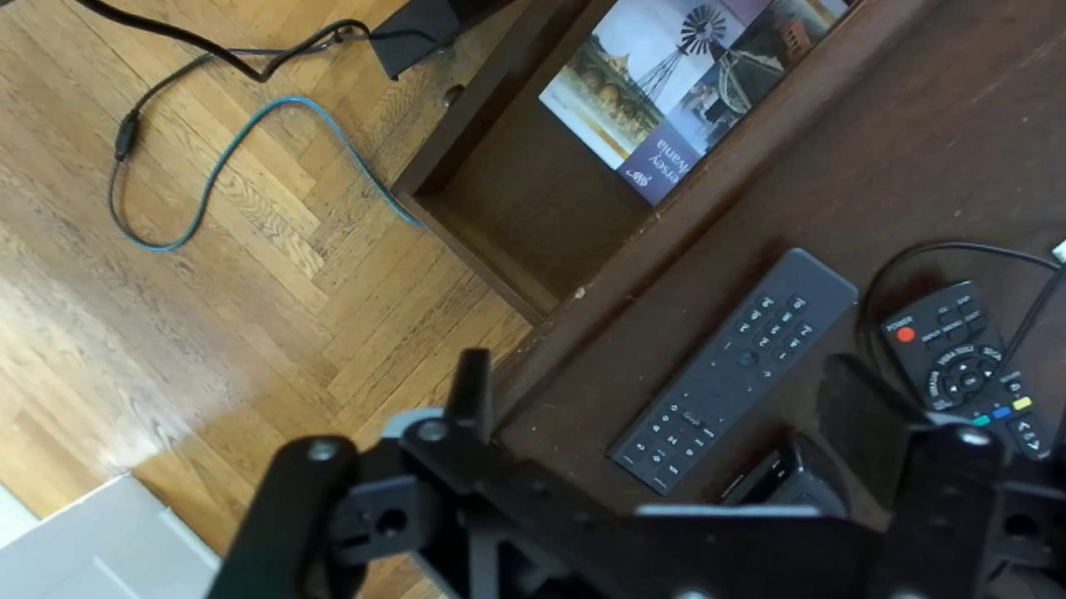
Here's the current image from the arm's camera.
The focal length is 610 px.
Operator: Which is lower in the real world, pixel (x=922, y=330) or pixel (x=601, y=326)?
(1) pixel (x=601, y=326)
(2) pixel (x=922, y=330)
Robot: (1)
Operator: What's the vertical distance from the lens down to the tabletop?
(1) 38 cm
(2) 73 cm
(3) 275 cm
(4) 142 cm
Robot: (1)
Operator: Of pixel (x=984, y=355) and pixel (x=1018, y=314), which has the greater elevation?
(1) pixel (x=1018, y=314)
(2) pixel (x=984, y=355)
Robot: (2)
